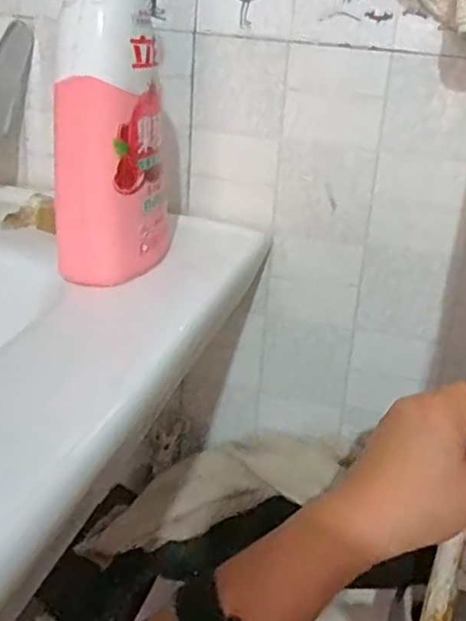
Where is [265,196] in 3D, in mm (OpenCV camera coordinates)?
(27, -92, 468)

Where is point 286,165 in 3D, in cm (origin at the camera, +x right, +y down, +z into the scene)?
(4.2, -11.3, 45.2)

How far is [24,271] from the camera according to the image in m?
0.455

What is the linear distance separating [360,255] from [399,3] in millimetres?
190

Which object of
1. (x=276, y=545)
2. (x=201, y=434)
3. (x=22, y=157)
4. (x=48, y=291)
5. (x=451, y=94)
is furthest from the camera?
(x=201, y=434)

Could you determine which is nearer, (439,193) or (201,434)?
(439,193)

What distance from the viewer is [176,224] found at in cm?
46.1

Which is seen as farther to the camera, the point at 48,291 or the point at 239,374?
the point at 239,374

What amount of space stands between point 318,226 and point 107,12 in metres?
0.226

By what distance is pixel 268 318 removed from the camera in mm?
514

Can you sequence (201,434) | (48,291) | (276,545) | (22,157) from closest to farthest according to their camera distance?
1. (276,545)
2. (48,291)
3. (22,157)
4. (201,434)

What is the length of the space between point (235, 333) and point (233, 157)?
155mm

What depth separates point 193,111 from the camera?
1.491 feet

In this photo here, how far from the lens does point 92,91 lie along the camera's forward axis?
311 millimetres

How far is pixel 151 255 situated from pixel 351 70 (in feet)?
0.654

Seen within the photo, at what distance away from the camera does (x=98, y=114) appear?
315 millimetres

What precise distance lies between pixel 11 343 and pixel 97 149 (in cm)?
20.0

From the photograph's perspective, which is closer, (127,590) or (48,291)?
(48,291)

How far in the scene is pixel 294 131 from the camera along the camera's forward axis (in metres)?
0.440

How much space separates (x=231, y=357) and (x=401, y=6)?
1.041 ft

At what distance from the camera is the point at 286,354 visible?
52.4cm

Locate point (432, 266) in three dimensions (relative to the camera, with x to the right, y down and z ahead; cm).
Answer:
(15.8, -3.5, 45.5)

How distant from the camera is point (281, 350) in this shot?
523mm
